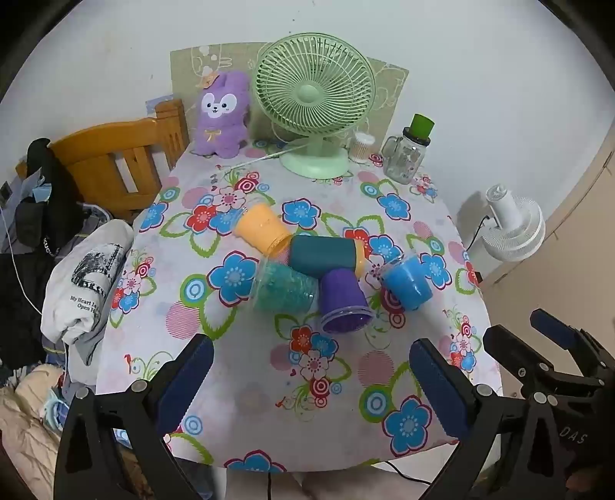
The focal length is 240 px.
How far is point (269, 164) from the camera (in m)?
0.521
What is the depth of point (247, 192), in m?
0.461
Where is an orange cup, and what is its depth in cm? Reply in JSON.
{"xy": [261, 231], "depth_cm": 34.4}
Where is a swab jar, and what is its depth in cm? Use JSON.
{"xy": [361, 146], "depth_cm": 53.6}
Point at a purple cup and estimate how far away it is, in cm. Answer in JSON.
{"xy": [344, 304], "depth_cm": 28.3}
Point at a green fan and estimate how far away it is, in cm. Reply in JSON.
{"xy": [315, 104], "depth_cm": 32.6}
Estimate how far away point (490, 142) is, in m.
0.540
